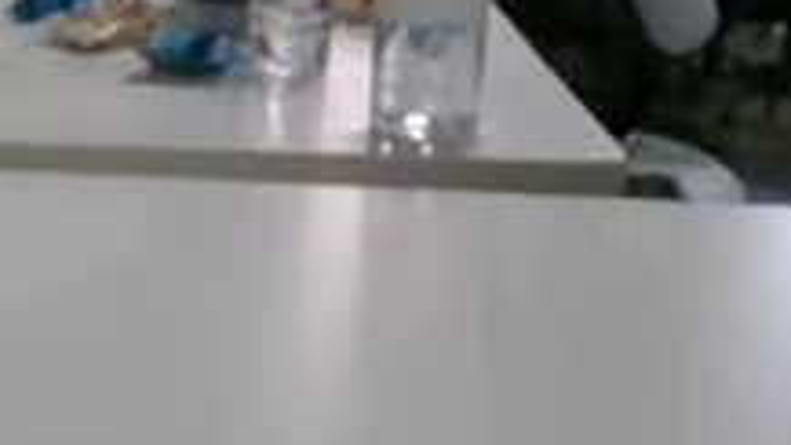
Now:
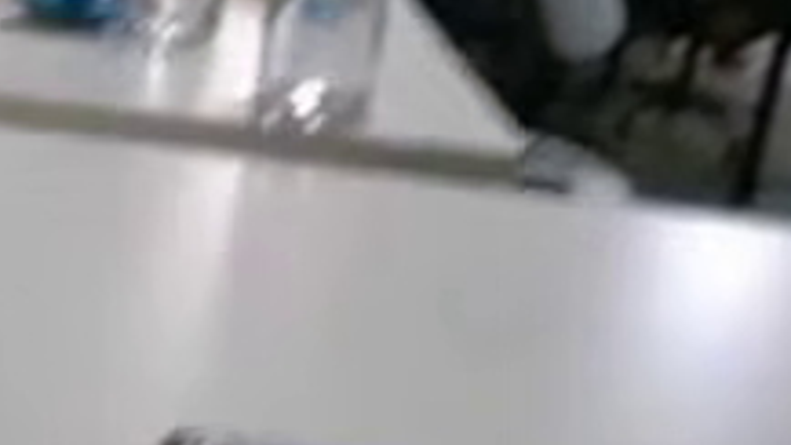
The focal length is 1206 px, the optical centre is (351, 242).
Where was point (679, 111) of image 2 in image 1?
[784, 95]
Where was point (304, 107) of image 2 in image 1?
[416, 134]
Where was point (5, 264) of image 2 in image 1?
[168, 303]
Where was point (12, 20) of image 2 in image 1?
[138, 74]
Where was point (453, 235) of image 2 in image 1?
[566, 246]
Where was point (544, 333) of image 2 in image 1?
[657, 332]
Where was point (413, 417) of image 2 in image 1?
[543, 416]
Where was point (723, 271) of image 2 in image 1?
out of view
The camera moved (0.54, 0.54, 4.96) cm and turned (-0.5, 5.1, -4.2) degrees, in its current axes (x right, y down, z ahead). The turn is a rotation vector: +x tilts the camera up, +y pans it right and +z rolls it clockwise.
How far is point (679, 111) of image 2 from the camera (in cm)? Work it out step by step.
Match in image 1: (784, 95)
Lens distortion: small
With the camera's turn undone = (784, 95) rotated by (0.5, -5.1, 4.2) degrees = (676, 116)
Disparity in y = 116 - 111 = 5 px, too small to triangulate
Depth by eye ~ 418.4 cm
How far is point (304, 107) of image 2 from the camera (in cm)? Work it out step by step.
Match in image 1: (416, 134)
Lens distortion: small
With the camera's turn undone = (416, 134) rotated by (0.5, -5.1, 4.2) degrees = (317, 125)
Disparity in y = 125 - 107 = 18 px
Pixels from centre = 125 - 242 = -117 px
Depth = (focal length * move down - pixels from centre * move ahead) / disparity = (1206 * 0.54 - (-117) * 4.96) / 18 = (651.24 - (-580.32)) / 18 = 1231.56 / 18 = 68.4 cm
